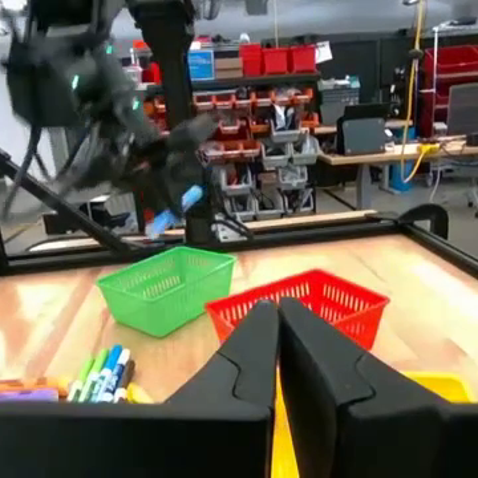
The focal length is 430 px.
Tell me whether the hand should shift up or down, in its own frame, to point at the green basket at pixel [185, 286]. Down
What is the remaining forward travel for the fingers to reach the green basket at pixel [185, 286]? 35 centimetres
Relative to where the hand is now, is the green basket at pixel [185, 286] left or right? Left
